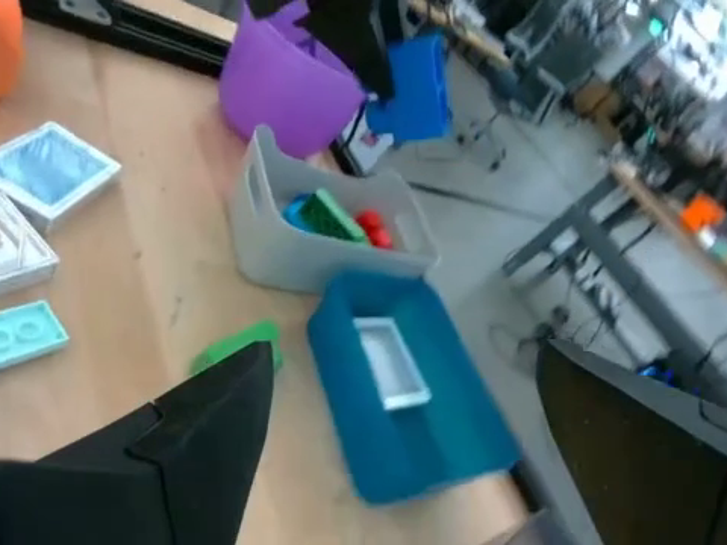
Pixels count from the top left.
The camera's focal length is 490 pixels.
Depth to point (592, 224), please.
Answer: 2.584 m
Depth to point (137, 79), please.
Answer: 0.526 m
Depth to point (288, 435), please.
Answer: 0.363 m
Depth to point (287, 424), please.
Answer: 0.369 m
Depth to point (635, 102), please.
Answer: 3.798 m
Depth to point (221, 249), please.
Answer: 0.442 m
